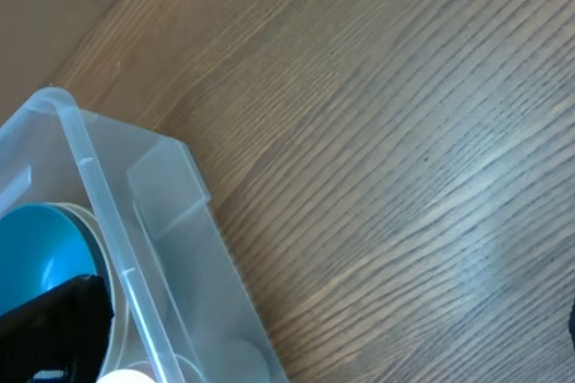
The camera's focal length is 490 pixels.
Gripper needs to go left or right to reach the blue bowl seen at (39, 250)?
Left!
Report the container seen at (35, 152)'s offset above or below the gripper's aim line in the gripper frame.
0.111 m down.
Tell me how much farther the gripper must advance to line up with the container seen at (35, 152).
0.274 m forward.
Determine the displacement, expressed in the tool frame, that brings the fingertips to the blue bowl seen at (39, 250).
0.265 m left, then 0.210 m down, then 0.274 m forward.
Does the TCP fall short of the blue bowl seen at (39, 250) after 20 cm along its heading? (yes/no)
yes
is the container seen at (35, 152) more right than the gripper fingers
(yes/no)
no
